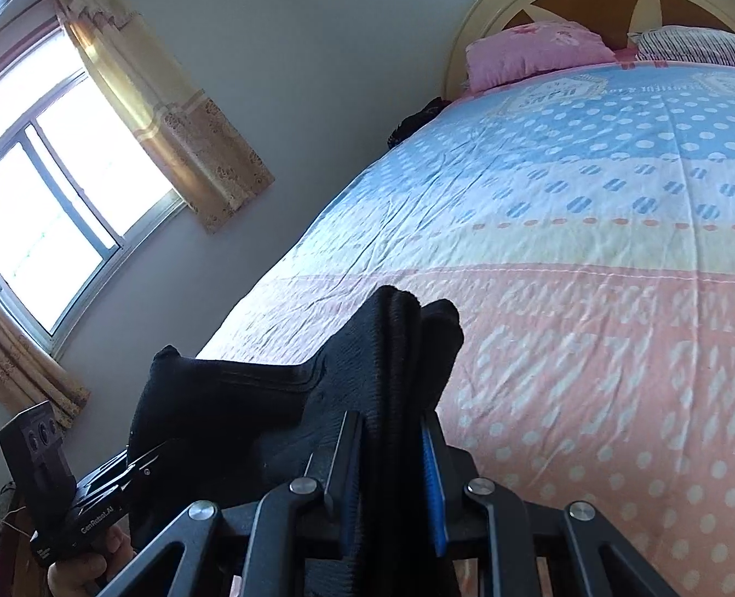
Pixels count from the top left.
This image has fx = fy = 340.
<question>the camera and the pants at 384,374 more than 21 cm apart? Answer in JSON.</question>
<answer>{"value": false}</answer>
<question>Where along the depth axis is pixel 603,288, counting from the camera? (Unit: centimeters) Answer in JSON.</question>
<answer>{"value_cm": 22.0}</answer>
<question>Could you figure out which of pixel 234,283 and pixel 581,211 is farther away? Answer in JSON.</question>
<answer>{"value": "pixel 234,283"}</answer>
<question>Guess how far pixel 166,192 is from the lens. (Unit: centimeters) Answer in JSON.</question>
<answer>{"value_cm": 130.9}</answer>
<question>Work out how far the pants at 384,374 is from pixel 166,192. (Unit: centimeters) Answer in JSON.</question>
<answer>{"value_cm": 159.7}</answer>
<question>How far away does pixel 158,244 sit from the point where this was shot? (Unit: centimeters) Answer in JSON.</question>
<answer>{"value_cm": 125.0}</answer>
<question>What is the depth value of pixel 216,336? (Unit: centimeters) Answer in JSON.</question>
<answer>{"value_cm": 66.6}</answer>
